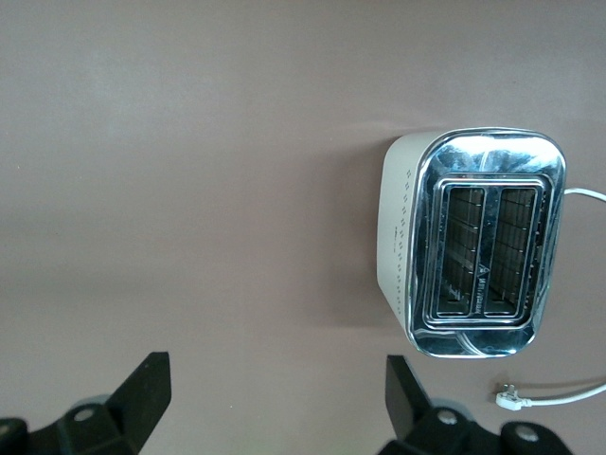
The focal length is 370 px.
The cream toaster at 483,243 sits 14.7 in from the camera.
Seen from the camera, the surface at 373,322 lies at a depth of 23.1 in.
distance from the cream toaster at 483,243 to the surface at 535,135 is roughly 4.5 in
Relative to the camera, the surface at 522,426 sits at a depth of 3.9 in.
